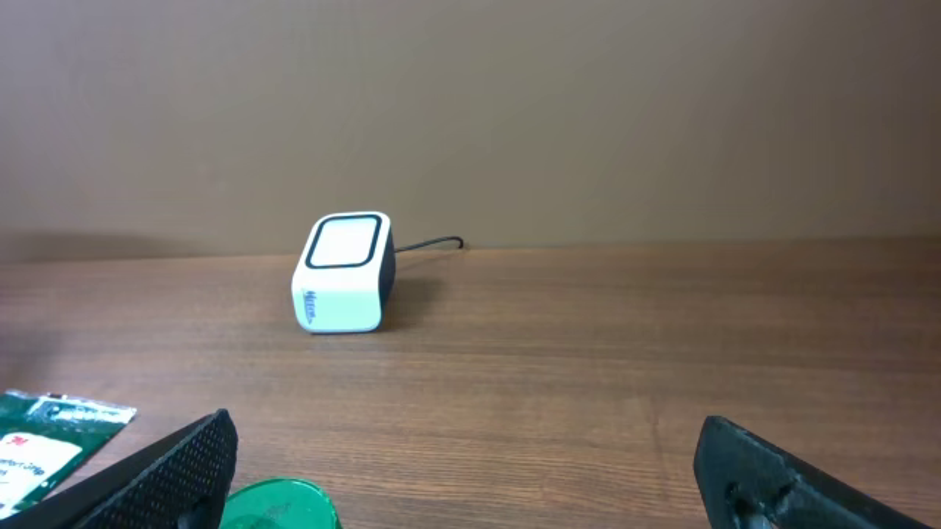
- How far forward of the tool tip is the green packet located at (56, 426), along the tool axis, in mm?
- 217 mm
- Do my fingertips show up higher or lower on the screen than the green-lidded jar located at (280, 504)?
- higher
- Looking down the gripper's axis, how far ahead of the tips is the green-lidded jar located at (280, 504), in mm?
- 73 mm
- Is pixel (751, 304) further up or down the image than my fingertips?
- up
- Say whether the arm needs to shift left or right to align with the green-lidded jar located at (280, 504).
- left
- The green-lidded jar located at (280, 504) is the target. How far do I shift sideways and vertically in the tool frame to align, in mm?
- 82 mm to the left, 112 mm down
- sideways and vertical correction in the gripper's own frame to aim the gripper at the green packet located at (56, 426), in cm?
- 33.1 cm to the left, 20.7 cm down
